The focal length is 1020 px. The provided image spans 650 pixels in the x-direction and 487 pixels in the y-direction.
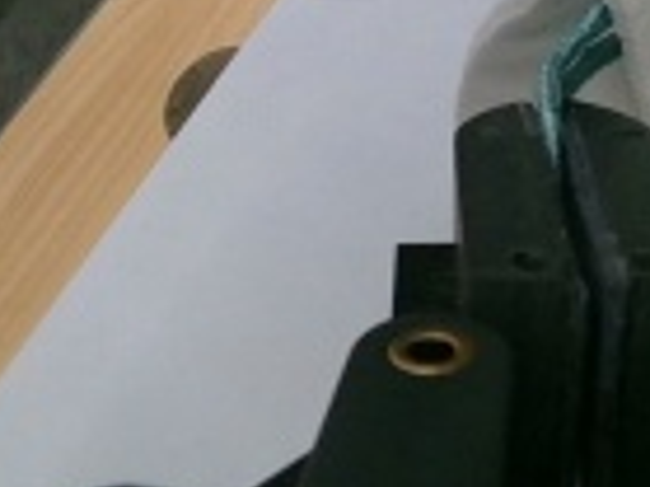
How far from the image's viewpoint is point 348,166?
1.149ft

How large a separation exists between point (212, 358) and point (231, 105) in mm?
96

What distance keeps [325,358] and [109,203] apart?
0.419 feet

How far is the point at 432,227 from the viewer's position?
329 mm

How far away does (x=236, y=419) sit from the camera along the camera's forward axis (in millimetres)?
331

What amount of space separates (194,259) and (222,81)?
71 mm

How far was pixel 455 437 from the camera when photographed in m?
0.066

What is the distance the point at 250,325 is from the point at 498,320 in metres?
0.264

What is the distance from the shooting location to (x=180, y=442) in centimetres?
33.5

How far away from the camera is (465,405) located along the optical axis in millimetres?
69

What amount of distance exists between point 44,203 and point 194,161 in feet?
0.260

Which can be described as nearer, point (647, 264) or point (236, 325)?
point (647, 264)

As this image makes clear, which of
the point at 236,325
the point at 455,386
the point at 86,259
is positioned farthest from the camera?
the point at 86,259

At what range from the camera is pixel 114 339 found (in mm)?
359

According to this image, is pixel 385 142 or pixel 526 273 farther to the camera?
pixel 385 142

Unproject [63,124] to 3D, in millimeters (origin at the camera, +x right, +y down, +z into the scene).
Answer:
(-107, -51, 434)

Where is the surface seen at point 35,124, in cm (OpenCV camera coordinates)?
(-12.0, -5.1, 44.0)

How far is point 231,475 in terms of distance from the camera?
0.324 meters

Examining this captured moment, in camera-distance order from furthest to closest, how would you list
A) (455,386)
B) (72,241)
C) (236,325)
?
(72,241) > (236,325) > (455,386)

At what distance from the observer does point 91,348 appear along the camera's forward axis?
1.184 feet

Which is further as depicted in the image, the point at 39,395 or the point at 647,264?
the point at 39,395

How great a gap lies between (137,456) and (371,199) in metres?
0.110

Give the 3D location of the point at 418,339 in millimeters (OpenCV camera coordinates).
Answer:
(7, 7, 76)
